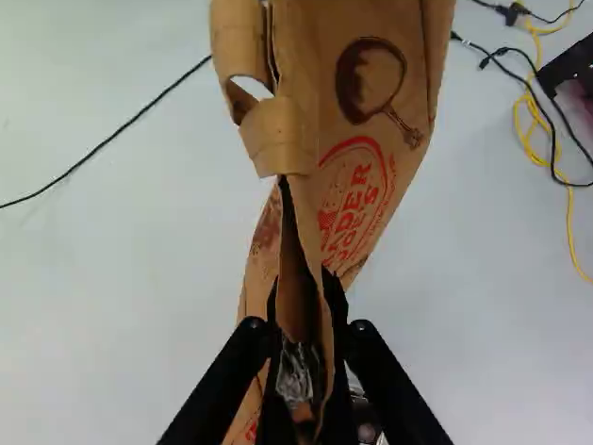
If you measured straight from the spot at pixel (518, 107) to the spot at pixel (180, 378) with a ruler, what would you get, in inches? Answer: Approximately 65.1 in.
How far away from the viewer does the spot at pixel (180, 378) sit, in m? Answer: Approximately 0.767 m.
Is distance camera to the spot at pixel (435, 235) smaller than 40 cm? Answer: No.
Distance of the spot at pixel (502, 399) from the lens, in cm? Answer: Approximately 71.0 cm.
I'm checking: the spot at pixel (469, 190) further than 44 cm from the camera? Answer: Yes.
